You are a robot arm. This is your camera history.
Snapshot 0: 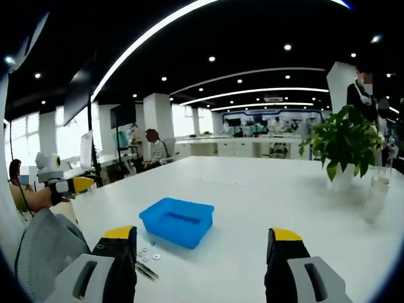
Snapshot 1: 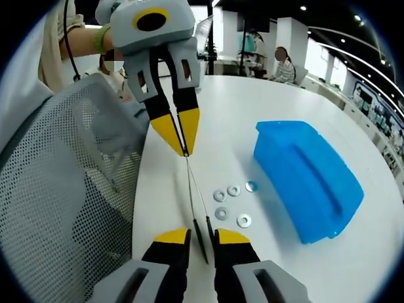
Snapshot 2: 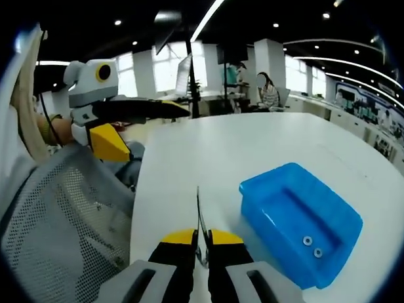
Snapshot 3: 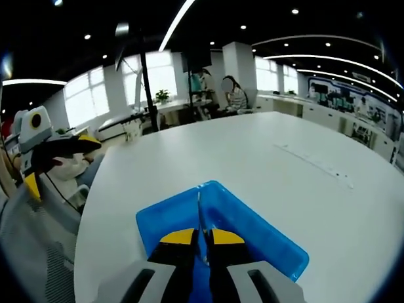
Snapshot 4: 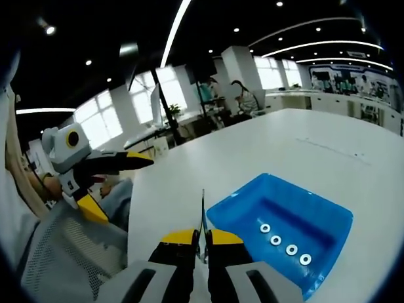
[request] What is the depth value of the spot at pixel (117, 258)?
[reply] about 165 mm
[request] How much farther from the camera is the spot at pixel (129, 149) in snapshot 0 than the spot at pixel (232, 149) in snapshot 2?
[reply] 1899 mm
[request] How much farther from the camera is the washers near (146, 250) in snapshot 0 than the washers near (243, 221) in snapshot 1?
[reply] 106 mm
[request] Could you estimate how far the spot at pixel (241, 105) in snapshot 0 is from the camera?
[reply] about 5338 mm
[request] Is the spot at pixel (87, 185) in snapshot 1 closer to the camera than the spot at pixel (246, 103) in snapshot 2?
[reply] yes
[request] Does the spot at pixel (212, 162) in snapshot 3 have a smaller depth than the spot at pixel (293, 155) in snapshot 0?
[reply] yes
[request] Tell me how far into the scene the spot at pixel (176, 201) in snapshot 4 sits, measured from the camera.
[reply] about 299 mm
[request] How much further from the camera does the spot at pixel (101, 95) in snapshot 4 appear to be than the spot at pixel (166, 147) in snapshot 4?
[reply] about 2573 mm
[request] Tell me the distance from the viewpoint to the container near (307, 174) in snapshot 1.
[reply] about 170 mm
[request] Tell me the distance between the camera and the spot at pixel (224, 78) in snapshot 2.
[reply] about 1618 mm
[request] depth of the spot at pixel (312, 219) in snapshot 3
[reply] about 150 mm
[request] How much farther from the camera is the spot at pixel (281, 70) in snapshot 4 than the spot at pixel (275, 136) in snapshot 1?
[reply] 4424 mm
